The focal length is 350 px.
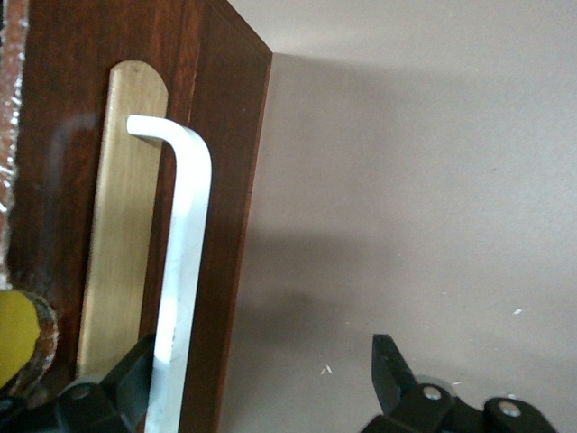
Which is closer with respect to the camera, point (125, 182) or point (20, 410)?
point (20, 410)

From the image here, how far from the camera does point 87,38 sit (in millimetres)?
124

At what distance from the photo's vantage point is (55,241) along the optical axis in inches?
4.82

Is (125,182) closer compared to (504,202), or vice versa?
(125,182)

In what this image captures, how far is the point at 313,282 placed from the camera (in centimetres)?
26.7

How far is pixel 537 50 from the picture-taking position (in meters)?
0.214

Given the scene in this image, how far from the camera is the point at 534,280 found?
0.215 m

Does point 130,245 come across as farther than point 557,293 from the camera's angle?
No

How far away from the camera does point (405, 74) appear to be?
0.242 metres

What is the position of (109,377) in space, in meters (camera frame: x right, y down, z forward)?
(-0.060, 0.052, 0.115)

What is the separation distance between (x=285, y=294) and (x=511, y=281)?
156 millimetres

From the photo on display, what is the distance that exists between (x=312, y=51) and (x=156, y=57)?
146mm

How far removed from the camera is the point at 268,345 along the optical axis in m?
0.281

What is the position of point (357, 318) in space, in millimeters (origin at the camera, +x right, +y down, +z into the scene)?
(48, 72, 255)

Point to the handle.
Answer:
(185,271)

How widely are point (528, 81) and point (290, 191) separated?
172 millimetres

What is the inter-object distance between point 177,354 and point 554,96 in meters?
0.253

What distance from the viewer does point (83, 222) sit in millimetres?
132
